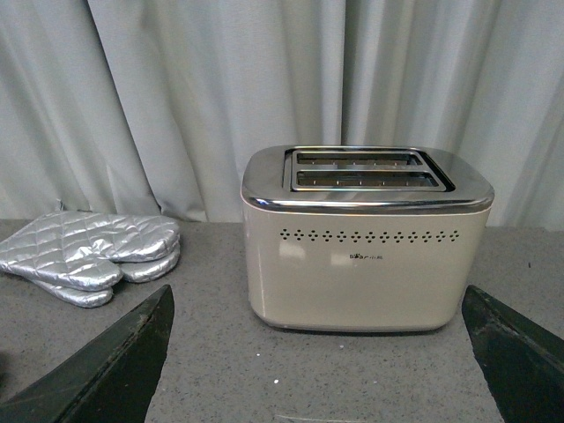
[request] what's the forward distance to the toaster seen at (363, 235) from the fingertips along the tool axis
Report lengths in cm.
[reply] Close to 20.1 cm.
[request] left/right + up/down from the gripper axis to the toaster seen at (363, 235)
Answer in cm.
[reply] It's 6.7 cm right and 11.2 cm down in the gripper's frame.
